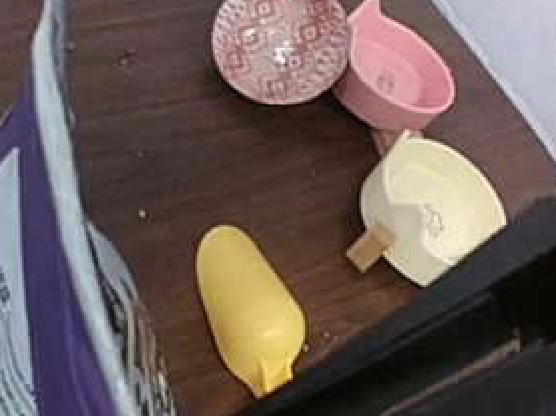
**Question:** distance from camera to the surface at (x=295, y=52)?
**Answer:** 600 mm

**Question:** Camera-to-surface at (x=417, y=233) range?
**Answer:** 498 mm

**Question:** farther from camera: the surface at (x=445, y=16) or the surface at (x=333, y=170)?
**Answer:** the surface at (x=445, y=16)

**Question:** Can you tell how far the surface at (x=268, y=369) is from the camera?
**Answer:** 420 mm

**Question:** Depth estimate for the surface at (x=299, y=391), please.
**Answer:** 100 mm

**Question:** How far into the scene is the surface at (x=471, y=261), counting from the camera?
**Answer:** 106 mm

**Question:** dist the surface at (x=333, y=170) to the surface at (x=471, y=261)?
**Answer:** 480 mm

